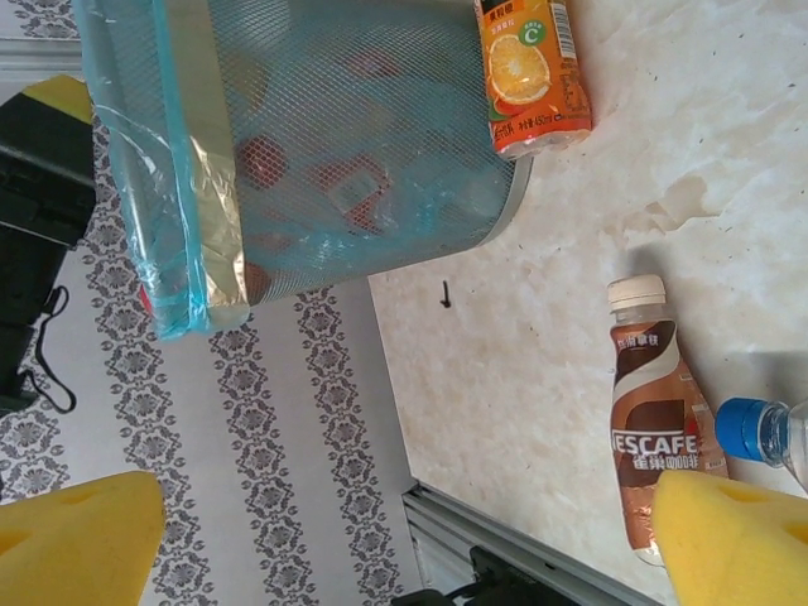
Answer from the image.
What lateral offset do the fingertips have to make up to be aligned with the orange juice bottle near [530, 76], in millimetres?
78 millimetres right
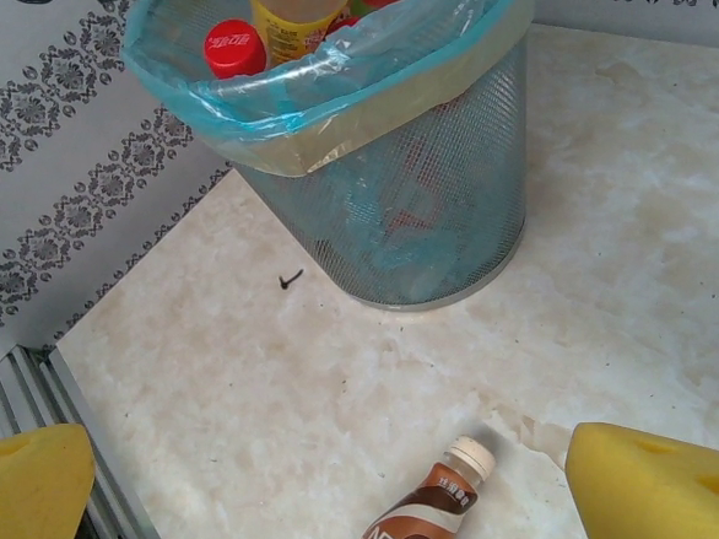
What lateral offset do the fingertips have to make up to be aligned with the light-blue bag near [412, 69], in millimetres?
41 millimetres right
